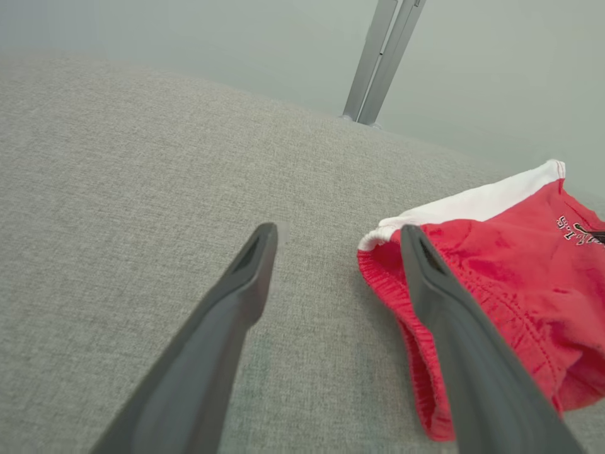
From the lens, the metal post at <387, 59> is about 55.3 cm away.
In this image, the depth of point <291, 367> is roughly 14.2 cm.
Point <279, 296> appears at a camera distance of 16.4 cm.
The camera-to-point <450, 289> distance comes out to 7.3 cm.
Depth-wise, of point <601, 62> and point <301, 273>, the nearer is point <301, 273>.
